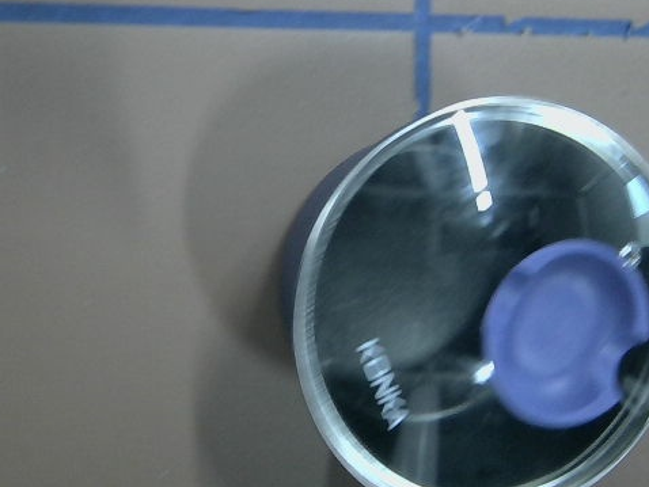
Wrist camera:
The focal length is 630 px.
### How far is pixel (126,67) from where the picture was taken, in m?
about 0.313 m

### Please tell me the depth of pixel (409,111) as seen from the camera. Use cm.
about 34.8 cm

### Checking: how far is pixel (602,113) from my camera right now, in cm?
about 37.3 cm

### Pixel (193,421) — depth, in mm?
about 332 mm

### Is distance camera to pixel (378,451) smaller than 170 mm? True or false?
false

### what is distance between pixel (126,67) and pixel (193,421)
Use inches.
about 7.4 in

